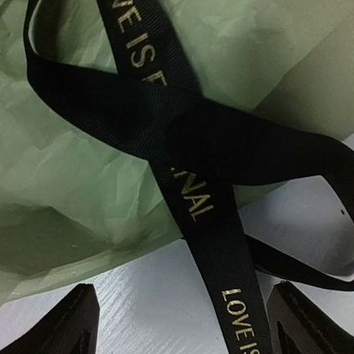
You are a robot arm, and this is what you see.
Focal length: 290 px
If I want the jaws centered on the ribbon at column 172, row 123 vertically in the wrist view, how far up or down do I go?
2.2 inches up
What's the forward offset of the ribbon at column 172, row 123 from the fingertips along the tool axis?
About 1.1 inches
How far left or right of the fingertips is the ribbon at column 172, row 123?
0.2 inches to the left
